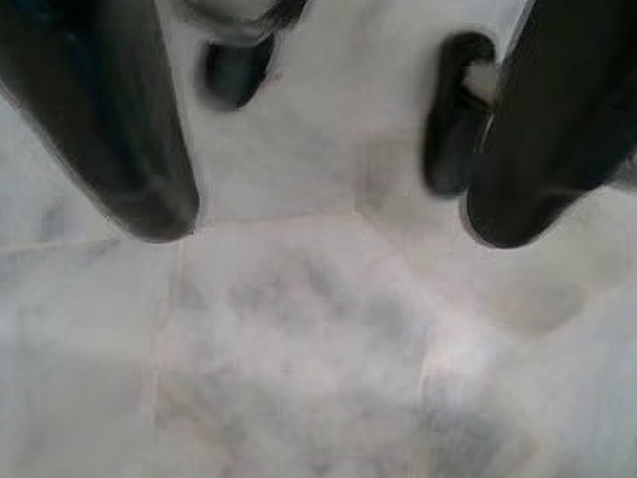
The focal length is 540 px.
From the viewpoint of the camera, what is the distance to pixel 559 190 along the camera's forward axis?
3.06 inches

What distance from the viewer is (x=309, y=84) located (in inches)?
24.33

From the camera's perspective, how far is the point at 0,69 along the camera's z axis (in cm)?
6.2

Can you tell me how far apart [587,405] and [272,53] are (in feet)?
1.99

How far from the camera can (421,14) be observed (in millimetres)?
634

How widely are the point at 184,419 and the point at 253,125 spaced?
13.58 inches

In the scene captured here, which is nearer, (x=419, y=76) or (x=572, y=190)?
(x=572, y=190)

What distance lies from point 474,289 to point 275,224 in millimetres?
261

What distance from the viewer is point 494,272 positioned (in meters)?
0.67

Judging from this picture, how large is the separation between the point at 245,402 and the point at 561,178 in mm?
597

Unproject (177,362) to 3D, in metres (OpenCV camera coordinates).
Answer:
(-0.160, 0.141, 0.611)

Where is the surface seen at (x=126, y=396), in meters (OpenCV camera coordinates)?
(-0.217, 0.178, 0.602)

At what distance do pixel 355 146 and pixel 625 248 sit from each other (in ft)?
1.28

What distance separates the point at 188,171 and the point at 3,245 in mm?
575

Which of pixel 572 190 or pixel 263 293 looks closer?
pixel 572 190

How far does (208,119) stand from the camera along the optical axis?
1.979 ft

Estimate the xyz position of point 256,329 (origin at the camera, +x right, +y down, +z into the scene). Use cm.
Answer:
(-7.2, 10.6, 62.4)

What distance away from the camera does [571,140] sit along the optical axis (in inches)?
2.70

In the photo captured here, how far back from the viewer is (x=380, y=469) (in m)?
0.65

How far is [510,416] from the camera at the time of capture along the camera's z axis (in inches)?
26.84

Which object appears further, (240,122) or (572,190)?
(240,122)
